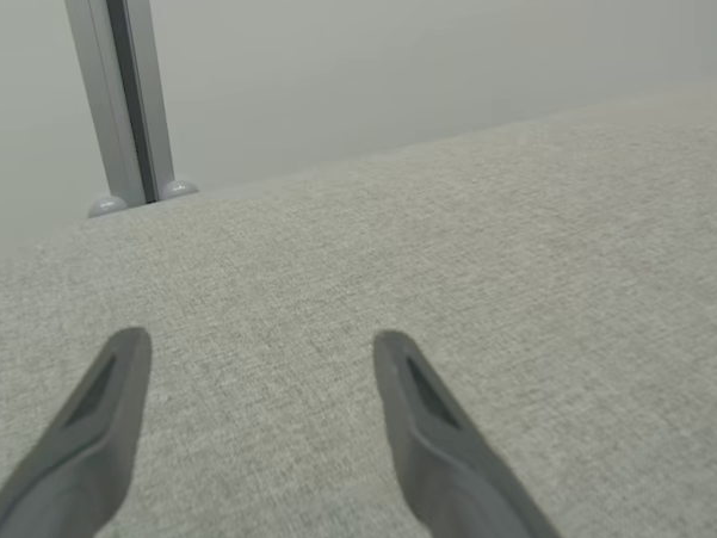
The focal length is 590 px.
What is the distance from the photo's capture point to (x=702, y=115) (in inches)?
13.69

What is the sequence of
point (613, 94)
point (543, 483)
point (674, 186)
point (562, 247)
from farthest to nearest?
point (613, 94), point (674, 186), point (562, 247), point (543, 483)

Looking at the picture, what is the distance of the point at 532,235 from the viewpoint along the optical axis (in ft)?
0.741

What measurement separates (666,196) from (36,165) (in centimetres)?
46.7

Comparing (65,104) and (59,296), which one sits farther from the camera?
(65,104)

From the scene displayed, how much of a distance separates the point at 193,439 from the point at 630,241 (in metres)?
0.168

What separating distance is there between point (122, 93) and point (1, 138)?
4.29 inches

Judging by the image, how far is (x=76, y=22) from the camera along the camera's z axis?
0.447 metres

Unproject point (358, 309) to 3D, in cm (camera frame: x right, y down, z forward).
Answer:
(0.0, 1.3, 18.6)

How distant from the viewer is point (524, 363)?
16.6 cm

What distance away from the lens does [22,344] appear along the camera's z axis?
6.80 inches

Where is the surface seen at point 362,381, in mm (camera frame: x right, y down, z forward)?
(1, 31, 159)

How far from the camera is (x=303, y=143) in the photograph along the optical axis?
1.976 ft

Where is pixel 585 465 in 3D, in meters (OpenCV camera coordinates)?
(0.052, 0.046, 0.138)

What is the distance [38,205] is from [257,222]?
354 mm

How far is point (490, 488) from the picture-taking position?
0.073 m

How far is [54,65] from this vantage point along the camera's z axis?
0.451m

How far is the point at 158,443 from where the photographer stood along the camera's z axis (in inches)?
5.49

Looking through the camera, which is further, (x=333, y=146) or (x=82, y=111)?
(x=333, y=146)

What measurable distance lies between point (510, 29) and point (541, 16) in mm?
39

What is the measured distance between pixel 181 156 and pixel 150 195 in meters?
0.051

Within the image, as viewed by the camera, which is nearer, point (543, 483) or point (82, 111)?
point (543, 483)

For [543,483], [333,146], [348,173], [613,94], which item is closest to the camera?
[543,483]
